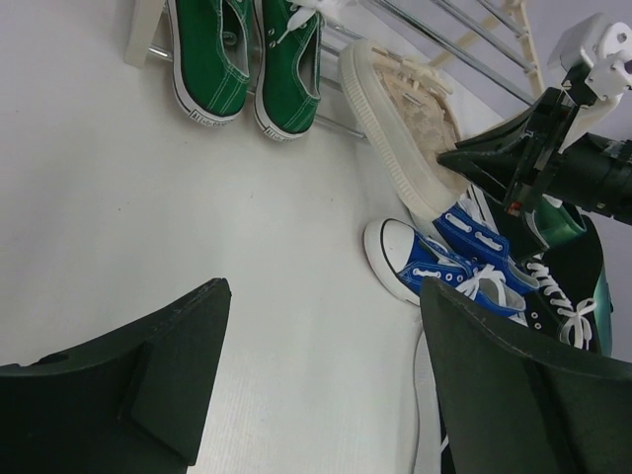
What is the fingertip distance to the green sneaker seen at <209, 29>?
Answer:
Roughly 12.2 in
Sideways distance, fingertips to the blue sneaker seen at <402, 256>?
Answer:
Right by 3.8 in
The beige sneaker seen at <396, 98> sits on which side of the fingers, left or right?
Answer:
Right
